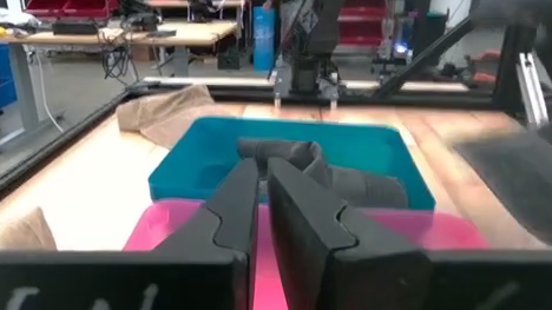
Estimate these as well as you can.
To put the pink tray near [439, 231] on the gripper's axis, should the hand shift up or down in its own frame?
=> down
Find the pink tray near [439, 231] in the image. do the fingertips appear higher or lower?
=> higher
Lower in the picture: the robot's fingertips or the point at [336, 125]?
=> the robot's fingertips
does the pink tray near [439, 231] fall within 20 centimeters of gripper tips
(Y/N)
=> N
